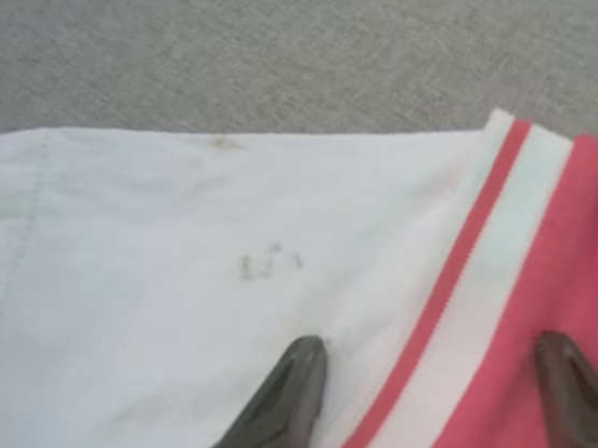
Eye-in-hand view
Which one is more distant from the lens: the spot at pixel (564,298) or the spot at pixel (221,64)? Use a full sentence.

In this photo, of the spot at pixel (564,298) and the spot at pixel (221,64), the more distant one is the spot at pixel (221,64).

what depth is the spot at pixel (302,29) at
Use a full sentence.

Along the camera's viewing axis, the spot at pixel (302,29) is 6.1 inches out.

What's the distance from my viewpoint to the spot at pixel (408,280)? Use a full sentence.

The distance from the camera to the spot at pixel (408,280) is 4.0 inches.

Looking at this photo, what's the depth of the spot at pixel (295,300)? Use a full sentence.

In camera coordinates, the spot at pixel (295,300) has a depth of 4.3 inches.

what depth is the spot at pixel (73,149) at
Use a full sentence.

From where the picture was taken, the spot at pixel (73,149) is about 5.9 inches away.

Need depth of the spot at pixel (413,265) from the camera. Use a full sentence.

The camera sees the spot at pixel (413,265) at a depth of 4.1 inches.

